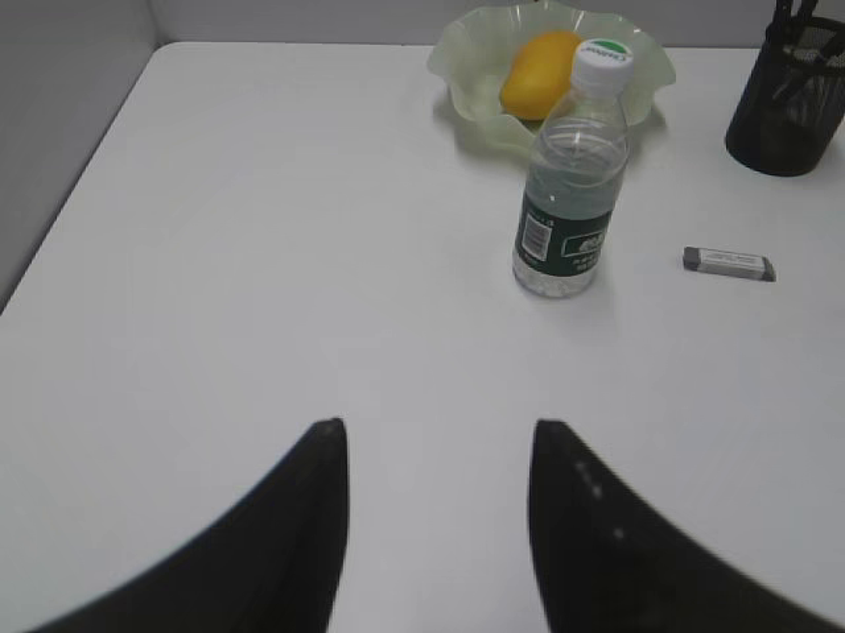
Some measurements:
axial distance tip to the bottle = 27.9 cm
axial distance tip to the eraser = 34.7 cm
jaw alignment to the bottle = 8.5 cm right, 1.6 cm up
